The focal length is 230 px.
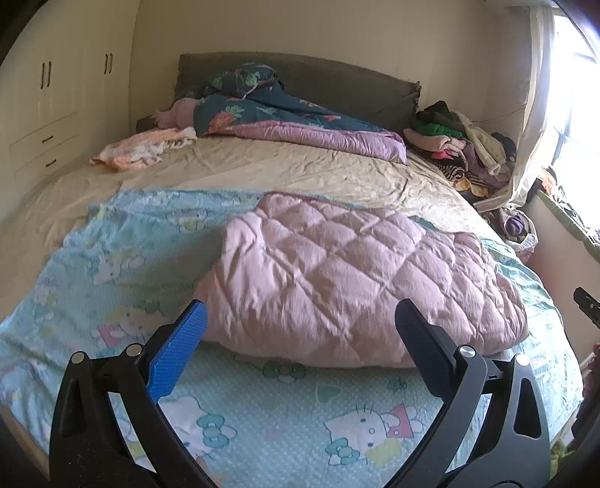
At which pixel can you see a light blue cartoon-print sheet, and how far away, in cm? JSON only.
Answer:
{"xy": [284, 420], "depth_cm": 18.7}

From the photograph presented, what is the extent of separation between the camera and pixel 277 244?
295mm

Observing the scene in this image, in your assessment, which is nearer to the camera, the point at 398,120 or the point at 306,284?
the point at 306,284

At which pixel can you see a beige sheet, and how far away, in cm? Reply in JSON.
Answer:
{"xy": [262, 165], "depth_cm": 79.8}

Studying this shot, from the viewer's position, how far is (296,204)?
1.321ft

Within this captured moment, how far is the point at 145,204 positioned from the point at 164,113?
50.00 inches

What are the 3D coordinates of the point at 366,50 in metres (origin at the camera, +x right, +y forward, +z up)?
(0.612, 1.536, 1.726)

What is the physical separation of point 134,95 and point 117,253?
2502 mm

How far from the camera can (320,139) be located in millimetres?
1109

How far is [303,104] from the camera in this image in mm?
1240

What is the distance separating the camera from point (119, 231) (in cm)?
38.4

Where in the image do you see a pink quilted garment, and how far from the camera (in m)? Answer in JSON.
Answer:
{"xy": [348, 277], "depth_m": 0.245}

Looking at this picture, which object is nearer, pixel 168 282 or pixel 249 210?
pixel 168 282

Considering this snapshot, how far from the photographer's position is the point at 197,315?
0.10m

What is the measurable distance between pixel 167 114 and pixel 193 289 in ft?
4.92

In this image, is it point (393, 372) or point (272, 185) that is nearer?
point (393, 372)

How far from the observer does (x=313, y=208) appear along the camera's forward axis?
1.314ft

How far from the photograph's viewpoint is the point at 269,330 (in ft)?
0.67

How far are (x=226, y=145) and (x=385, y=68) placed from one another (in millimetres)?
1749

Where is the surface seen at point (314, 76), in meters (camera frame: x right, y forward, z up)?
(0.115, 1.556, 1.326)

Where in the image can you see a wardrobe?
(56, 94)
